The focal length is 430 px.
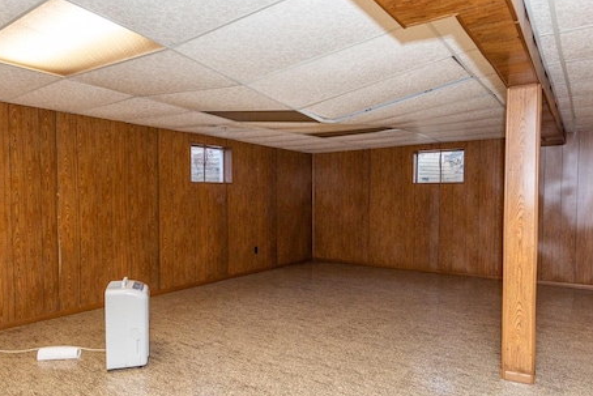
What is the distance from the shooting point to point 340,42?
2.49 metres

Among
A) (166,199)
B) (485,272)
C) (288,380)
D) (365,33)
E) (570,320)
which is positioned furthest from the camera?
(485,272)

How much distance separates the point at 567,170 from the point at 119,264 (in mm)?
5971

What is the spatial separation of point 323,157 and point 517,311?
572cm

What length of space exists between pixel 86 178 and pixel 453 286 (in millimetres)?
4855

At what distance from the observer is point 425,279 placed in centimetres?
657

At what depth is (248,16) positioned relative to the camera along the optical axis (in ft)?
7.03

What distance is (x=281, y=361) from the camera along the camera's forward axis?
3247 millimetres

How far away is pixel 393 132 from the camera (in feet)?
19.1

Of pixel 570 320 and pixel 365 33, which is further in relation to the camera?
pixel 570 320

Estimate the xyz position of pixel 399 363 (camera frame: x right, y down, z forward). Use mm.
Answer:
(764, 1246, 3216)

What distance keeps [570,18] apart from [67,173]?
4391 millimetres

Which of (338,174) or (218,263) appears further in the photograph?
(338,174)

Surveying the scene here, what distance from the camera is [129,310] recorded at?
3006 millimetres

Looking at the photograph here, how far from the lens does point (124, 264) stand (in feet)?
16.4

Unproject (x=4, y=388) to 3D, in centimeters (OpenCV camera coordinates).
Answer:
(-190, 124, 268)

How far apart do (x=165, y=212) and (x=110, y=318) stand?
264 centimetres

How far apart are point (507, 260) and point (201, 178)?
4.21m

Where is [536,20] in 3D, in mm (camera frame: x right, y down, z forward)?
(1219, -901, 2325)

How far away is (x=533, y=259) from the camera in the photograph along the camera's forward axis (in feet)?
9.77

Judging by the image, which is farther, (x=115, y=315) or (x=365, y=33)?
(x=115, y=315)

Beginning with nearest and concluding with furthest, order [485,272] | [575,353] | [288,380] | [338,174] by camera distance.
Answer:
[288,380]
[575,353]
[485,272]
[338,174]

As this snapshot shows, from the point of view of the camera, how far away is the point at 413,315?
4551 millimetres
